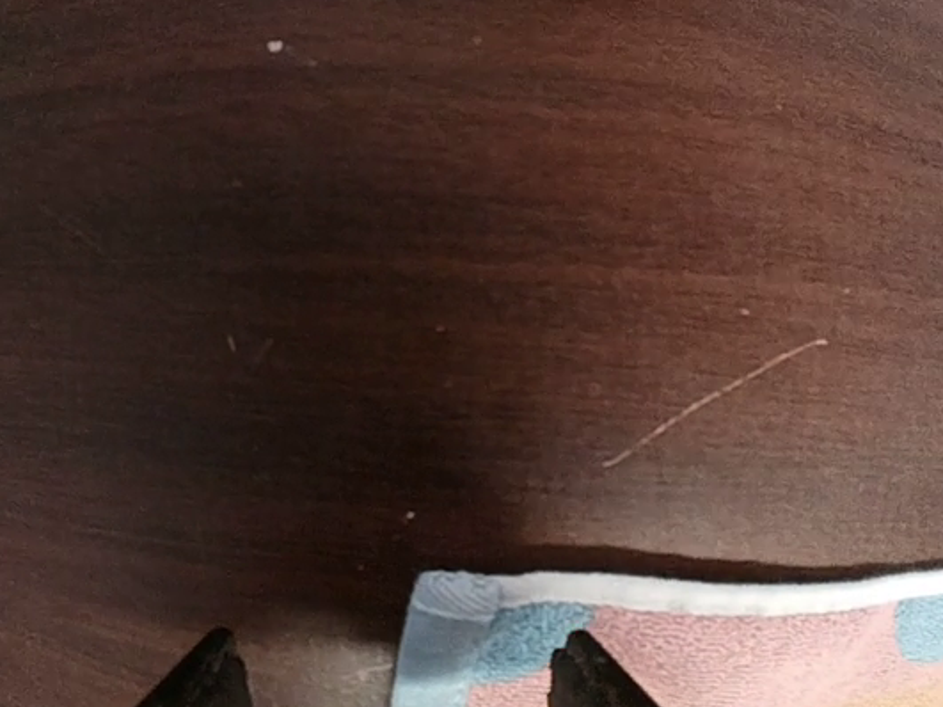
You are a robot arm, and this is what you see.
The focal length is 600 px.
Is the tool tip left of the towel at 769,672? Yes.
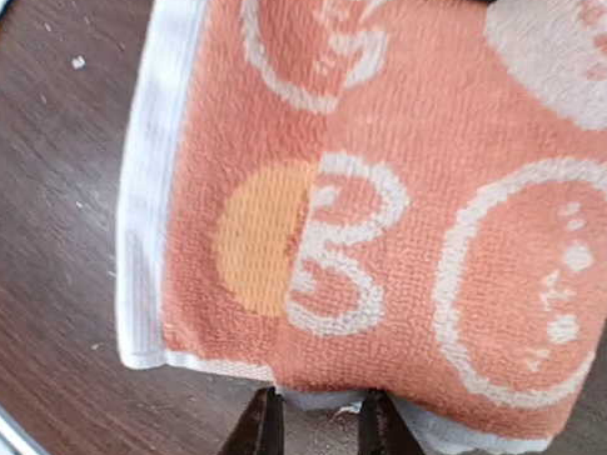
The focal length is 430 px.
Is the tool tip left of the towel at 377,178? Yes.
